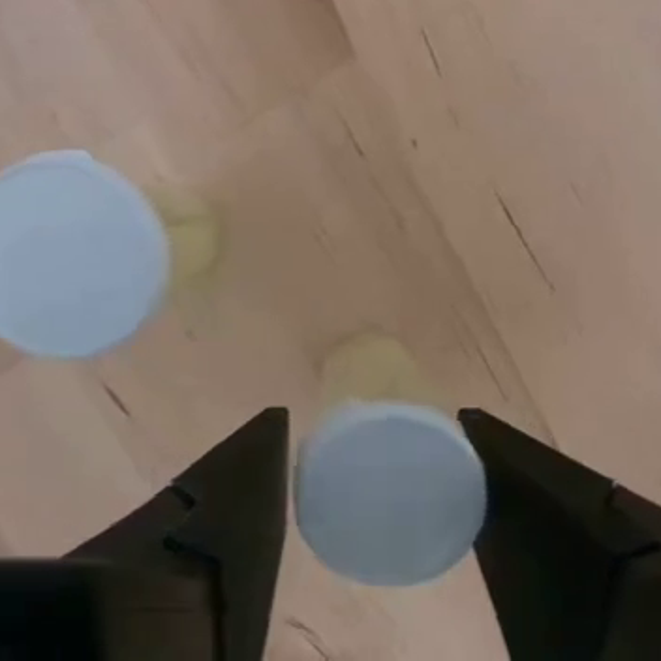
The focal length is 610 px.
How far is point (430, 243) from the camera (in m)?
0.137
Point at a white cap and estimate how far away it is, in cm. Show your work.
Location: (61, 250)
Edge pixels: (16, 164), (108, 348)
Size in pixels = √((108 - 16)² + (348 - 164)²) = 206 px
True size ≈ 2.5 cm
Distance from the camera = focal length · true size / size in pixels = 610 · 2.5 / 206 = 7.4 cm
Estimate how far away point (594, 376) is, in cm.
14.3
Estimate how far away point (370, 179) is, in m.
0.134
